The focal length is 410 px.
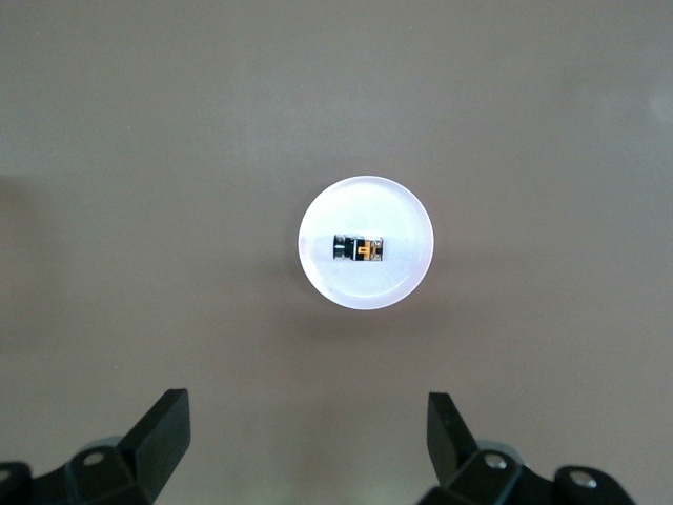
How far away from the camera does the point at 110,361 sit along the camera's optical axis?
0.606 metres

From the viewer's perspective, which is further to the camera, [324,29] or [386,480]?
[386,480]

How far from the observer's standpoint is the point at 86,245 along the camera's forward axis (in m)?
0.578

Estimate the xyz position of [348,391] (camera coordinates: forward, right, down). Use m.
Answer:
(0.613, 0.014, 0.208)

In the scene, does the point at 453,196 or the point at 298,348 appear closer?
the point at 453,196

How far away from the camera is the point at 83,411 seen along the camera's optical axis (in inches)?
24.39

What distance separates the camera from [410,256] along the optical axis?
576mm

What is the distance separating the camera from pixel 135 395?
0.615m

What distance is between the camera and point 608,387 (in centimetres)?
61.0

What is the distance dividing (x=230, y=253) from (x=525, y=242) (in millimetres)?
419

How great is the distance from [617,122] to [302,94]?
0.430m

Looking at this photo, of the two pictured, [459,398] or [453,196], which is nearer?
[453,196]

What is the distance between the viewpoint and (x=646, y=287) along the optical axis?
585 millimetres

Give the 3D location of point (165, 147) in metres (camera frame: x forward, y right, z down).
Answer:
(0.556, -0.238, -0.146)

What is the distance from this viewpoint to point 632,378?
0.607m

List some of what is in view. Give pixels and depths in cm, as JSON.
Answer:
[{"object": "orange switch", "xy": [360, 248], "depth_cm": 56.4}, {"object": "white plate", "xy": [317, 275], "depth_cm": 57.5}]

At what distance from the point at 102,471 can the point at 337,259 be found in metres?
0.482

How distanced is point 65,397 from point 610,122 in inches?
34.82
